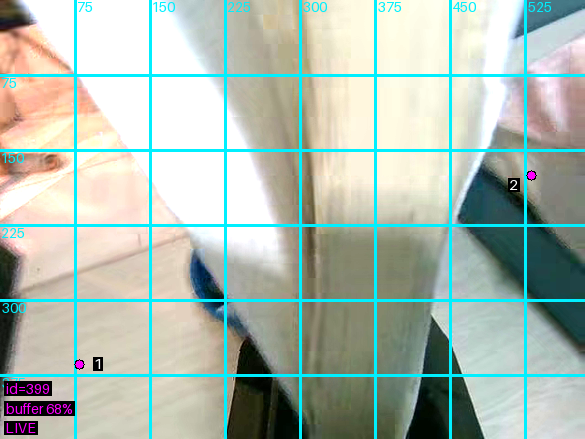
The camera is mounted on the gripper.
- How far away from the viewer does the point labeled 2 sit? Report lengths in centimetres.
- around 71.6 cm
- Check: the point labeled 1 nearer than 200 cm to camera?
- yes
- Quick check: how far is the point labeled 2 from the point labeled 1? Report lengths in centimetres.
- around 106.9 cm
